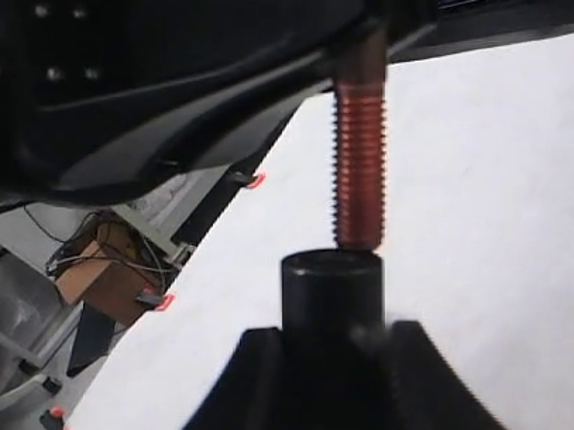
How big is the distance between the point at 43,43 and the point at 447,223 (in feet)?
1.217

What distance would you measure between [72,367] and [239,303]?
6.134ft

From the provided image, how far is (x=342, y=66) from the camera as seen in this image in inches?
4.61

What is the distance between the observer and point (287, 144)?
0.738m

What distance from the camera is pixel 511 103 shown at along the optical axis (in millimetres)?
511

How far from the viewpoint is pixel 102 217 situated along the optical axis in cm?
218.5

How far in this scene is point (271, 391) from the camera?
10.7cm

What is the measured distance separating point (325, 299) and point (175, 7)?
63mm

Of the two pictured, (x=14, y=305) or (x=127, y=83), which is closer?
(x=127, y=83)

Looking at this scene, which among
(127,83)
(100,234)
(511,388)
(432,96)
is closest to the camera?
(127,83)

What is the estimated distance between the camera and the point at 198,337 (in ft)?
1.983

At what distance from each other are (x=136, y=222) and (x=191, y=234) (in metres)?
0.167

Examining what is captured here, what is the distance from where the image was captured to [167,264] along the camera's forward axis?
7.020ft

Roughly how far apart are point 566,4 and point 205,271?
0.402 m

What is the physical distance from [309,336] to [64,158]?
6.3 centimetres

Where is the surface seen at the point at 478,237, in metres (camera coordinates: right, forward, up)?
(0.124, 0.442, -0.015)

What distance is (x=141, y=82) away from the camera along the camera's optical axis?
0.458ft

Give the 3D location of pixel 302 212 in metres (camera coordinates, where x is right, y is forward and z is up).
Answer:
(0.014, 0.622, 0.003)

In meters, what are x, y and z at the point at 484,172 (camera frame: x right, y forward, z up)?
(0.139, 0.481, 0.030)

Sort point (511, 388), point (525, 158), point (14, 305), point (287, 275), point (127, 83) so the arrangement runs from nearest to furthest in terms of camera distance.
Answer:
point (287, 275) < point (127, 83) < point (511, 388) < point (525, 158) < point (14, 305)

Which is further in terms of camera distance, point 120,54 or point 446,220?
point 446,220

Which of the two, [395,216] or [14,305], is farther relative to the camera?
[14,305]

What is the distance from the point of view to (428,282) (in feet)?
1.473
